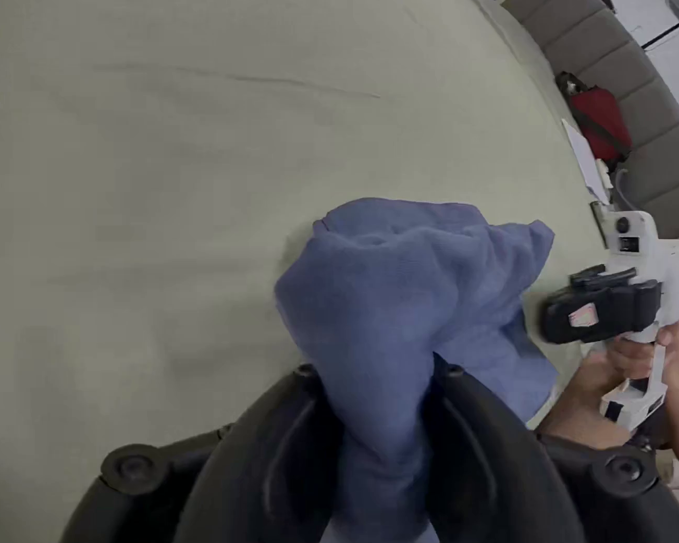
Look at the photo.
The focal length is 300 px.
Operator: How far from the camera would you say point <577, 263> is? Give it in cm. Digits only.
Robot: 34.1
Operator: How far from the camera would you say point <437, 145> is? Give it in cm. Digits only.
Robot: 25.0
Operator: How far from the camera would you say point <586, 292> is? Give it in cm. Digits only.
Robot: 17.2
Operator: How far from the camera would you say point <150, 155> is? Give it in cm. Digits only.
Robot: 14.1
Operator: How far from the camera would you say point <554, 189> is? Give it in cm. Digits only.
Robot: 36.5
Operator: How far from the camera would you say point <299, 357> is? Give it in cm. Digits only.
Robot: 15.3
